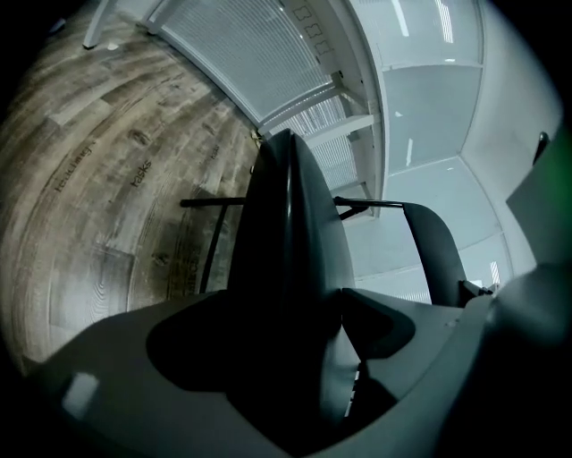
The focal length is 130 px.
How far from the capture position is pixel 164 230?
31.3 centimetres

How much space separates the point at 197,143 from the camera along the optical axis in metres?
0.46

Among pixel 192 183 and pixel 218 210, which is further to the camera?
pixel 218 210

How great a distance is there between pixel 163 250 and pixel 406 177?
226.7cm

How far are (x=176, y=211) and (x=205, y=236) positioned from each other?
0.13 metres

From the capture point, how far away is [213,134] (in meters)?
0.55

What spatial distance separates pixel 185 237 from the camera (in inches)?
14.40

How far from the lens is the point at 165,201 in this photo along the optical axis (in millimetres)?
328

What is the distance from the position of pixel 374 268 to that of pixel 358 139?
1253 millimetres

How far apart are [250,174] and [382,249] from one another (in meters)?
1.46

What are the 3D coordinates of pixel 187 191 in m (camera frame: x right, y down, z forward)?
(-0.334, -0.126, 0.401)

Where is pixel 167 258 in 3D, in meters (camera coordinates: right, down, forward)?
(-0.324, 0.083, 0.303)

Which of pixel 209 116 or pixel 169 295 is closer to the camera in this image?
pixel 169 295

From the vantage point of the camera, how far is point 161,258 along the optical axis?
288 millimetres

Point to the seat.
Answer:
(286, 233)

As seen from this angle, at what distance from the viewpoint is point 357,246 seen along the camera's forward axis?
4.661 feet

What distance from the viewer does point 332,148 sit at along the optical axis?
1.20 m

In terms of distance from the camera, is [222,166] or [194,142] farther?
[222,166]
